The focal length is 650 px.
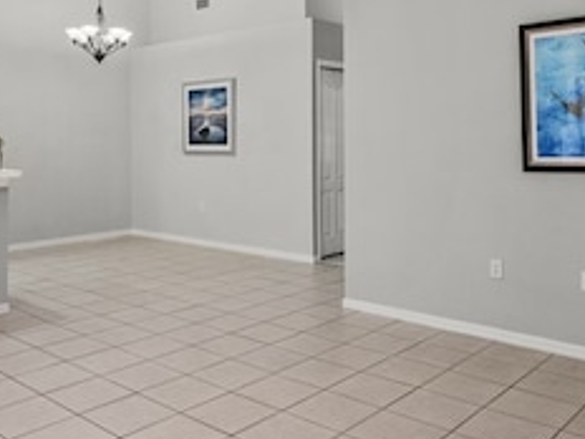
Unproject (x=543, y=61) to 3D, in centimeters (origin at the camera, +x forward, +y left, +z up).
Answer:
(394, -149, 96)

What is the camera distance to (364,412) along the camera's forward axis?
3.23 m

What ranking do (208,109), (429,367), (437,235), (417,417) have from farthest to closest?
(208,109), (437,235), (429,367), (417,417)

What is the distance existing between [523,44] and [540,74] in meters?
0.22

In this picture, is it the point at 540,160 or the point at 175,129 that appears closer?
the point at 540,160

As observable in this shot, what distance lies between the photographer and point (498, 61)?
415 centimetres

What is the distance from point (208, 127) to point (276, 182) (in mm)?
1215

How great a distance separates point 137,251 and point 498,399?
16.9ft

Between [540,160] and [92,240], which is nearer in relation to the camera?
[540,160]

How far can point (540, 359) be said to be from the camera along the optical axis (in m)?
4.02

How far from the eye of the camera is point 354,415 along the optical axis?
319cm

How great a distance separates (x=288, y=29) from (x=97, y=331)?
13.3ft

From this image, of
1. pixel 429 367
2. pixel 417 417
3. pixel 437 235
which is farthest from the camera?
pixel 437 235

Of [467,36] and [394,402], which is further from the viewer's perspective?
[467,36]

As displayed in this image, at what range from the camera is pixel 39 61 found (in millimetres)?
7512

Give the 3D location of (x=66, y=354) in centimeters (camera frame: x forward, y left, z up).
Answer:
(398, 141, -82)

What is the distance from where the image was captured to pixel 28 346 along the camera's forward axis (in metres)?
4.10

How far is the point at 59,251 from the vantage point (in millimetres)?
7569

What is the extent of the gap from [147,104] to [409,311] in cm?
508

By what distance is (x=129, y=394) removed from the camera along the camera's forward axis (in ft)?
11.1

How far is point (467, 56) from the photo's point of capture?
428 cm

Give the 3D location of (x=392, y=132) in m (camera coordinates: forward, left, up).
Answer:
(4.70, -0.70, 0.64)

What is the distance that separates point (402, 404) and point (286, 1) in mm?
5152
